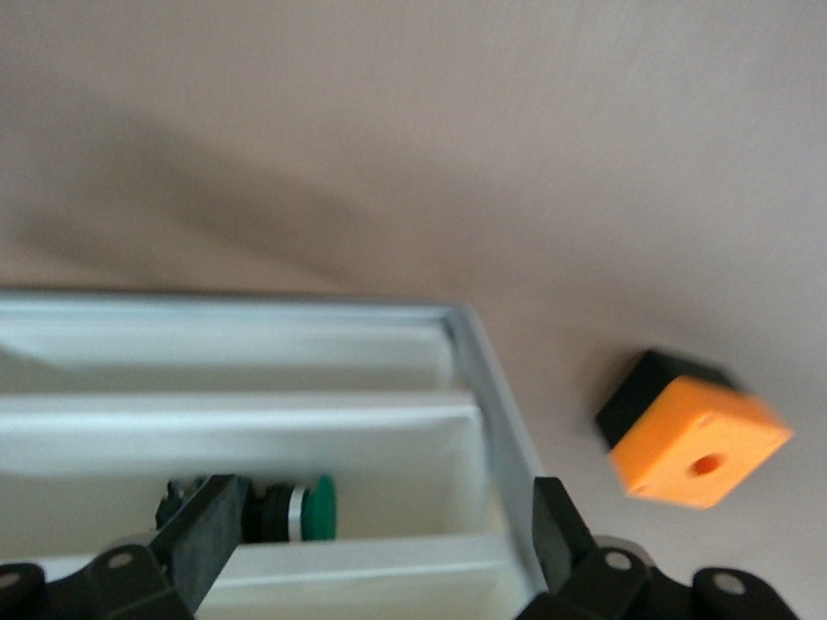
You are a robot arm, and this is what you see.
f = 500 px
Work out where to send the fingers, relative to themselves, to reach the green-capped button near (291, 506). Answer in inches. Digits only. Count left and up and forward as positive.
(2, -1, 2)

Which direction, up or down in its own view, must the hand go to point right at the drawer near (388, 568)?
down

